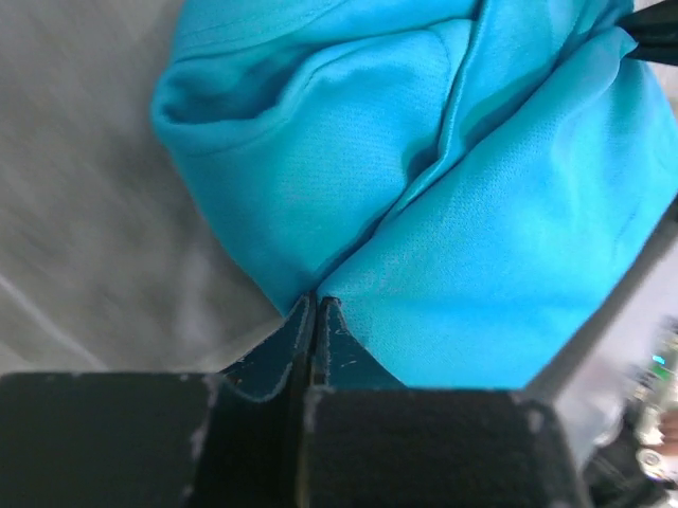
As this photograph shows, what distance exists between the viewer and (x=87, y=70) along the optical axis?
0.090 m

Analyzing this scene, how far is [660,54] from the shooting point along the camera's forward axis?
17.7cm

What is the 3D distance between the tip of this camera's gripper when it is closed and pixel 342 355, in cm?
5.9

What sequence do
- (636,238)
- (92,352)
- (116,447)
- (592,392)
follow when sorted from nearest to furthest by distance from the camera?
1. (116,447)
2. (92,352)
3. (636,238)
4. (592,392)

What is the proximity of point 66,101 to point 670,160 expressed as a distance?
0.276 m

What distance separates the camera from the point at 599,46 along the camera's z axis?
0.570ft

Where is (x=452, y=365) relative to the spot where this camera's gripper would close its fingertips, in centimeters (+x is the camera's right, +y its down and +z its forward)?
(5.8, 3.2, 3.8)

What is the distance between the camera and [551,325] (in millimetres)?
224

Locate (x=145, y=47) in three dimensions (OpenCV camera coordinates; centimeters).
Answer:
(-4.4, -4.8, 9.4)

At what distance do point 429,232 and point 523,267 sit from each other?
0.065 meters

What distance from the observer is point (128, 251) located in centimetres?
11.0

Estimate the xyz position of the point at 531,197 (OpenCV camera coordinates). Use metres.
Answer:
(0.080, -0.025, 0.171)

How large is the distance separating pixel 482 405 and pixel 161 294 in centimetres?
10.8

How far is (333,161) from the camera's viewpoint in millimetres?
127

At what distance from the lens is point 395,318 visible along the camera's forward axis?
0.517 ft

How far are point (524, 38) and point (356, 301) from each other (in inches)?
4.63

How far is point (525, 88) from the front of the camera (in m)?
0.166

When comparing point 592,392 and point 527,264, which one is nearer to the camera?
point 527,264

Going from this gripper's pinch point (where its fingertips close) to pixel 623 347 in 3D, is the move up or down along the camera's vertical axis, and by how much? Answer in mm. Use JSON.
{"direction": "down", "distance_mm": 101}

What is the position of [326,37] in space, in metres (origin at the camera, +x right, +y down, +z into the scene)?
(-0.003, -0.062, 0.116)

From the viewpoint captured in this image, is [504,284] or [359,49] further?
[504,284]

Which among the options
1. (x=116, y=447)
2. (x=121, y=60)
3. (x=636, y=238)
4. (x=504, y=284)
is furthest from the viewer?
(x=636, y=238)

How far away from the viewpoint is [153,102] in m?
0.096

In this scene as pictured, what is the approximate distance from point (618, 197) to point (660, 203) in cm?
4.1

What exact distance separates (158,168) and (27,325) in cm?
5.1

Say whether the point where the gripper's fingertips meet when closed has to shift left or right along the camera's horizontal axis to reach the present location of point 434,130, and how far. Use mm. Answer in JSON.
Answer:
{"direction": "right", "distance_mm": 41}

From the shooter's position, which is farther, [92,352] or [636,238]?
[636,238]
